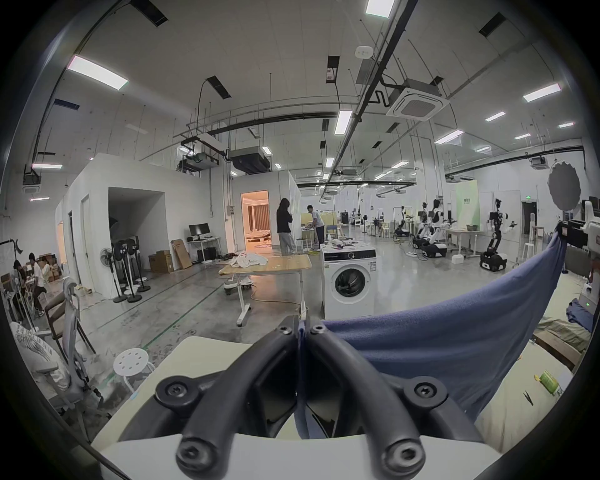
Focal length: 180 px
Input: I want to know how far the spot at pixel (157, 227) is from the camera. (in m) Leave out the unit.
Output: 4.18
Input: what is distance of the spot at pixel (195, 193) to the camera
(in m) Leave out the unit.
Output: 5.50
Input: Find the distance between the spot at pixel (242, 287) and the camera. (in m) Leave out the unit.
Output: 3.18
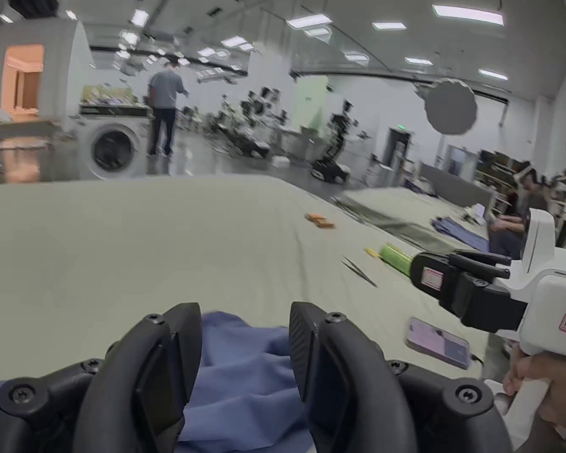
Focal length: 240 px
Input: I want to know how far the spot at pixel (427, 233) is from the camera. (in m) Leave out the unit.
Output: 1.38
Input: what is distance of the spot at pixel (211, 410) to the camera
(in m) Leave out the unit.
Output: 0.23
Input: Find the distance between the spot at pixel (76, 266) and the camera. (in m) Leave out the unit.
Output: 0.34
